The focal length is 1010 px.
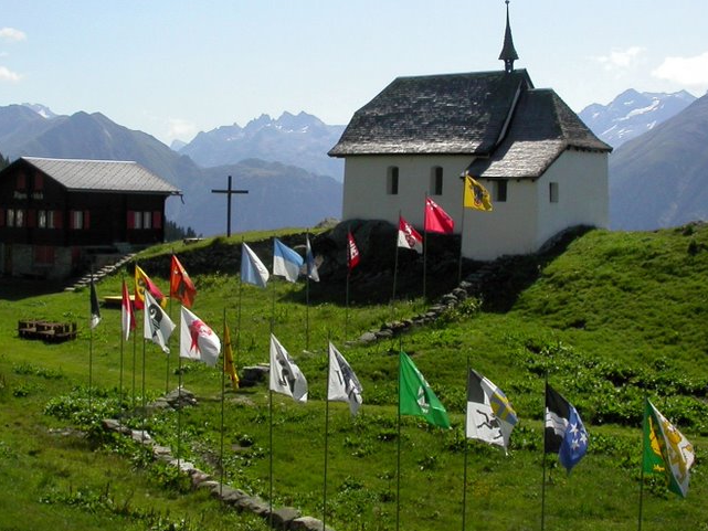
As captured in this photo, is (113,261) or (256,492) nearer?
(256,492)

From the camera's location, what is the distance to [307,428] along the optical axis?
27.3 meters

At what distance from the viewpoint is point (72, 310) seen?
158 ft

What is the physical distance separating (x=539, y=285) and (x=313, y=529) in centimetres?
2278

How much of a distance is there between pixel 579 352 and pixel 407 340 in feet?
19.4

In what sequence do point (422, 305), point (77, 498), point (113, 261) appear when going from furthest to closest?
point (113, 261) > point (422, 305) > point (77, 498)

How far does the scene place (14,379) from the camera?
31532mm

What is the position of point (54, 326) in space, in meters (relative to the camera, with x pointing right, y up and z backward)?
(-12.15, -2.47, -40.79)

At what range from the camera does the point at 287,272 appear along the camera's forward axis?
35827 millimetres

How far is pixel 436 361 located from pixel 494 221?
46.0ft

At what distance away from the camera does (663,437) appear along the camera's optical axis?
16918 millimetres

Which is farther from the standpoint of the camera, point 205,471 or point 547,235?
point 547,235

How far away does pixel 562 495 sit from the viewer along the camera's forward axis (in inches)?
880

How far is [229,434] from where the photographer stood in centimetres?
2720

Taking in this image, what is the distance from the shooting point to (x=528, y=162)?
45.1 m

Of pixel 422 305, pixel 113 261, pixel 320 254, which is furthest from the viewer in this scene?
pixel 113 261

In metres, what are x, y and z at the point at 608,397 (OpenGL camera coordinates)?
(7.30, -3.81, -29.66)

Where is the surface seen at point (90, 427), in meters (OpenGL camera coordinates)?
(-6.91, -4.25, -26.40)

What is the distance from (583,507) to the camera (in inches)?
852

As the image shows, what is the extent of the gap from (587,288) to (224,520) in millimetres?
22335

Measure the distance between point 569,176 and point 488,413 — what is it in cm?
2993

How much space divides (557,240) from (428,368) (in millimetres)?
15501

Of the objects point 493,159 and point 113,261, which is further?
point 113,261
